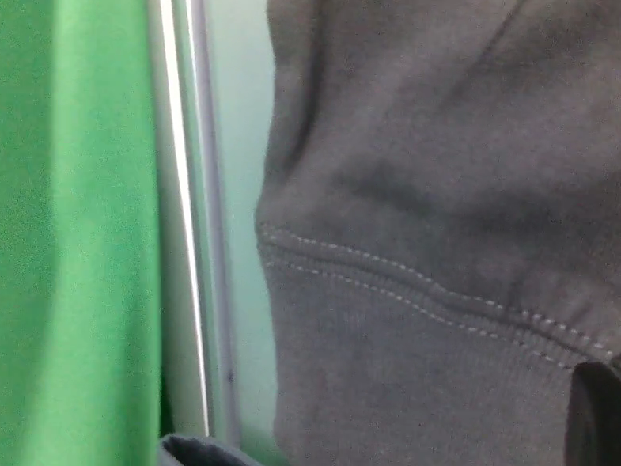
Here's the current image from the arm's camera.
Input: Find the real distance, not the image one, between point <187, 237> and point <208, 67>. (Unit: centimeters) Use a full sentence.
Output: Point <187, 237> and point <208, 67> sit about 4.9 cm from each other.
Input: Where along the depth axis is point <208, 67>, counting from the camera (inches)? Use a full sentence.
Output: Point <208, 67> has a depth from the camera of 7.4 in.
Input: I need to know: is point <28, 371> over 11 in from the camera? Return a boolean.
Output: false
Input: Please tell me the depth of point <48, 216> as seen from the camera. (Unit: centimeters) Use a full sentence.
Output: Seen from the camera, point <48, 216> lies at a depth of 19.0 cm.
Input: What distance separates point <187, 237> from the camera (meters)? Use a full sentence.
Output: From where the picture was taken, point <187, 237> is about 0.207 m away.
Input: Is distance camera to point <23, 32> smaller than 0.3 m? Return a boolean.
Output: true
